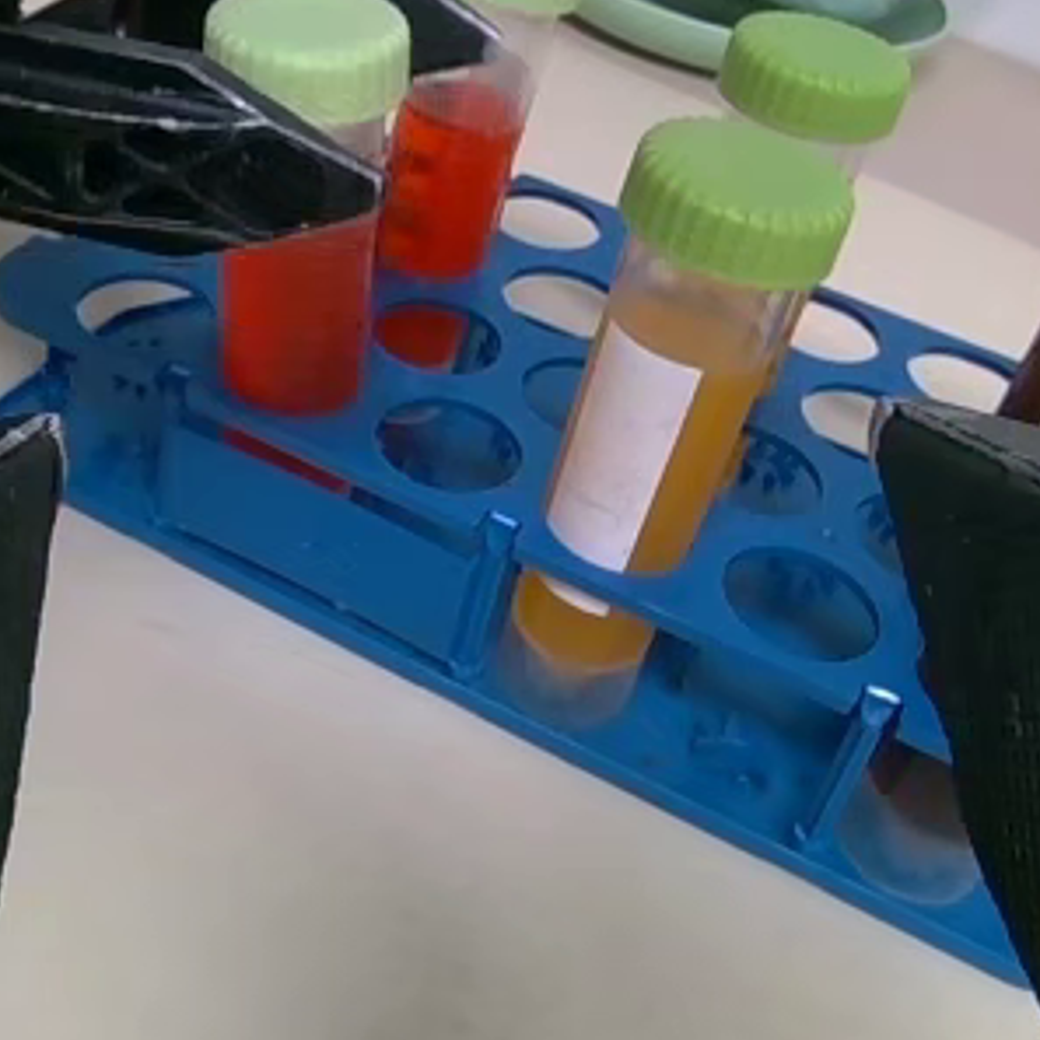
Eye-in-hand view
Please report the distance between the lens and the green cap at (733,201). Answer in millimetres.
194 millimetres.

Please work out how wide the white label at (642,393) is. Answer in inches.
0.6 inches.

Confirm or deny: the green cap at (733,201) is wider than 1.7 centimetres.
Yes.

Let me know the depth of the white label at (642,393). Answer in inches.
8.3 inches.

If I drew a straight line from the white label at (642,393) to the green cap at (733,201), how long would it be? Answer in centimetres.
3.4 centimetres.

